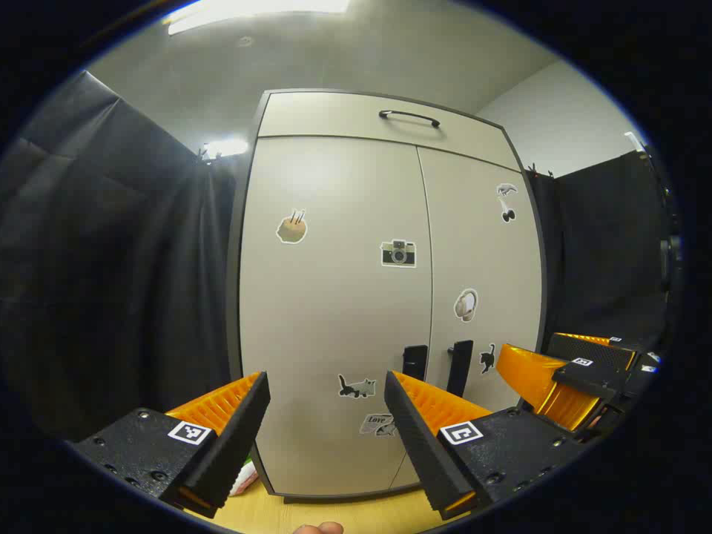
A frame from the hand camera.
### Say the depth of the spot at [356, 127].
About 32.6 cm

### distance from camera to the spot at [317, 412]?
About 26.5 cm

### quick q: the spot at [448, 306] farther from cam than the spot at [254, 426]?
Yep

### Distance of the spot at [360, 437] from the lens?
About 27.3 cm

